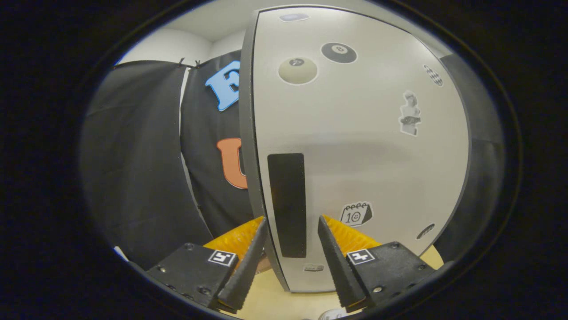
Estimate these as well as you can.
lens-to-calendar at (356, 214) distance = 0.158m.
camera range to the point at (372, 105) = 0.128m.
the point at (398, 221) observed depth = 0.152m.
